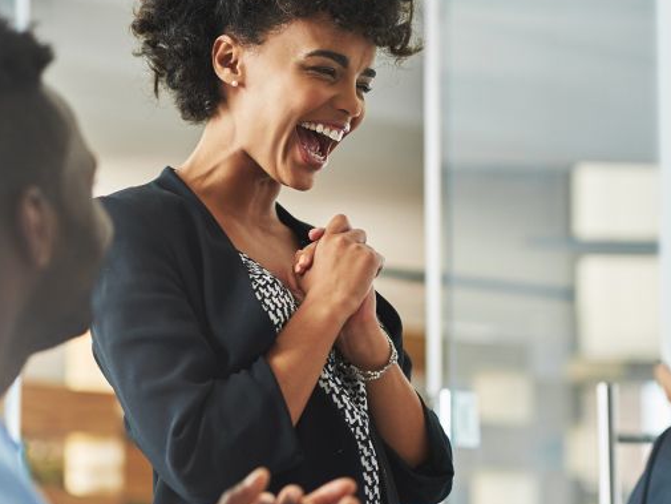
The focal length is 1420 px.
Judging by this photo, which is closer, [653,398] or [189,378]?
[189,378]

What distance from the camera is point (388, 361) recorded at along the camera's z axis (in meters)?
1.59

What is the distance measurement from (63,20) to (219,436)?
3.16 metres

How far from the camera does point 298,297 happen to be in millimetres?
1588

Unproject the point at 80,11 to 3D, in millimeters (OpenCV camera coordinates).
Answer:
(-780, -735, 4345)

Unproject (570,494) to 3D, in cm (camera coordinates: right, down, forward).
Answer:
(73, 75, 436)

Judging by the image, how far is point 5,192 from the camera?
894 mm

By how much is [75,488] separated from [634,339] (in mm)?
1779

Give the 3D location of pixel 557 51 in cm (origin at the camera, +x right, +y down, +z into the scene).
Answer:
(72, -65, 455)

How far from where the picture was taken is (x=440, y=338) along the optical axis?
453 cm

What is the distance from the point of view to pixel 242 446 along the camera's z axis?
54.7 inches

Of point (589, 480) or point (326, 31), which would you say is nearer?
point (326, 31)

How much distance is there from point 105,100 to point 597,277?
163 centimetres

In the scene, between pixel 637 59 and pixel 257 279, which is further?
pixel 637 59

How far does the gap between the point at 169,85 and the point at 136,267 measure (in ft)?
1.09

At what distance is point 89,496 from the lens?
169 inches

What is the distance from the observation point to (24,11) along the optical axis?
422cm

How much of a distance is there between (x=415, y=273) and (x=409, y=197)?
252 millimetres

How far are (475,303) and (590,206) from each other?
19.2 inches

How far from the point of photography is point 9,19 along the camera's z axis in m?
0.93

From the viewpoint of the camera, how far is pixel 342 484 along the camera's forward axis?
1154 mm
